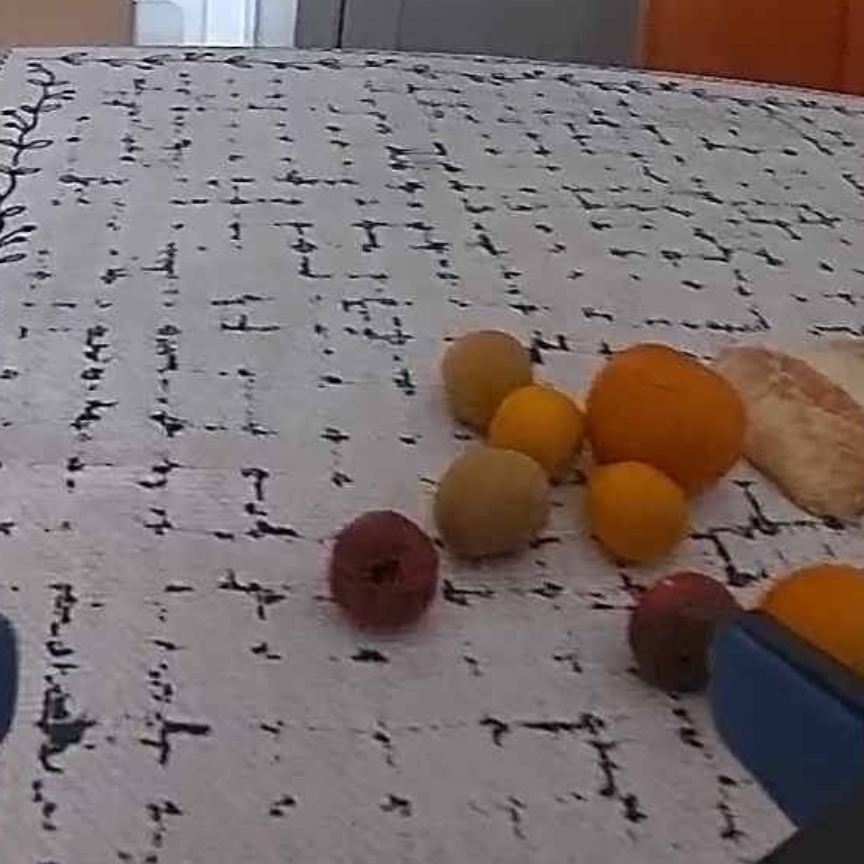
<question>Is the yellowish round fruit at (497, 500) more than 6 cm in width? Write 1 for yes and 0 for no.</question>
<answer>0</answer>
<question>Is the dark red fruit at (383, 562) too wide to fit between gripper fingers that open to 4.9 cm? Write 1 for yes and 0 for no.</question>
<answer>0</answer>
